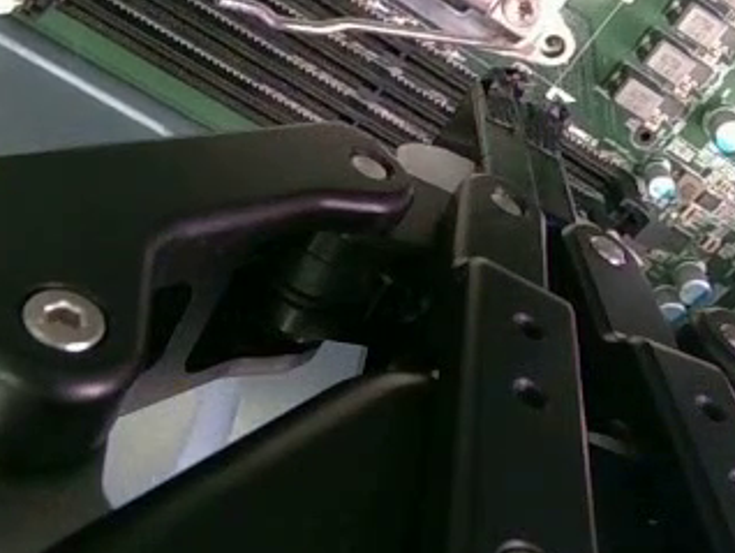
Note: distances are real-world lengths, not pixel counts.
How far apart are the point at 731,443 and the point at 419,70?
13.2 centimetres

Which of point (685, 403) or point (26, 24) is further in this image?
point (26, 24)

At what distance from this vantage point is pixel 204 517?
2.78 inches

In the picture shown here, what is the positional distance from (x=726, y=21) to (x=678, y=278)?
0.068m

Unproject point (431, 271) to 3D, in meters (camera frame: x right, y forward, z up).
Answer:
(0.008, 0.113, 0.001)

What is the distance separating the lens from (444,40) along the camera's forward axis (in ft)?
0.651

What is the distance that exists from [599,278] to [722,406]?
0.027 metres

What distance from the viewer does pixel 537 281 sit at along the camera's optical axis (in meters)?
0.109

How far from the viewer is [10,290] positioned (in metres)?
0.075

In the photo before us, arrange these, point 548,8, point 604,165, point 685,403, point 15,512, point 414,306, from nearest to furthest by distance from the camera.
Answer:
point 15,512 → point 685,403 → point 414,306 → point 548,8 → point 604,165

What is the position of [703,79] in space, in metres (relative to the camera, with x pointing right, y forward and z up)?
(0.076, 0.199, 0.044)

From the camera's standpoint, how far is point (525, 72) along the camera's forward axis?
0.204 m

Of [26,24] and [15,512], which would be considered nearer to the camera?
[15,512]

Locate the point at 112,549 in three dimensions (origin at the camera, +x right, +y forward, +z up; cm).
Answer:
(-1.7, 6.6, -1.9)

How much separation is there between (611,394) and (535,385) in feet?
0.068

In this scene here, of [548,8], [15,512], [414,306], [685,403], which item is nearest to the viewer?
[15,512]

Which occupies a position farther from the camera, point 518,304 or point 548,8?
point 548,8

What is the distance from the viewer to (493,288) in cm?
9.8

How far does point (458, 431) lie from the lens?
0.078 meters

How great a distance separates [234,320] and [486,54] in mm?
114

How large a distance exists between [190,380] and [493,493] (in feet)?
0.154

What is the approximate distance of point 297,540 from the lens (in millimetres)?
72

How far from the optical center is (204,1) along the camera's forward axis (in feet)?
0.651
